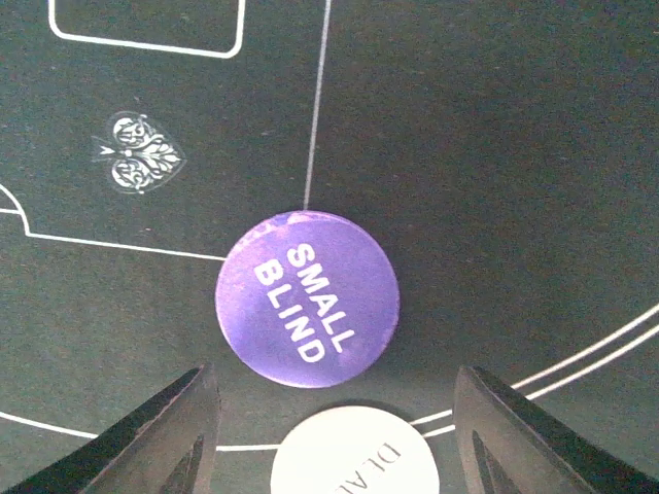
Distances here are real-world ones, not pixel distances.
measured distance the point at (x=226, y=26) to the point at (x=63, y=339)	9.3 centimeters.
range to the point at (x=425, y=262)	10.4 centimeters.
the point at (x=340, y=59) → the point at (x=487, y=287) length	6.8 centimeters.
